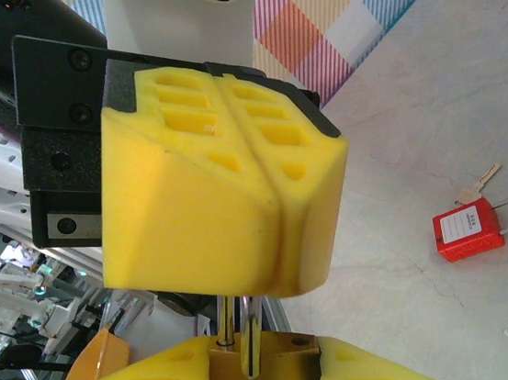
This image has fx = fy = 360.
What is the distance that the fingertips are from the red padlock (cm)? Reply in plain English.
Answer:
roughly 25.8 centimeters
What is the distance that the fingertips are from the key at (x=468, y=195) (cm)? Reply in plain English.
Answer:
roughly 30.9 centimeters
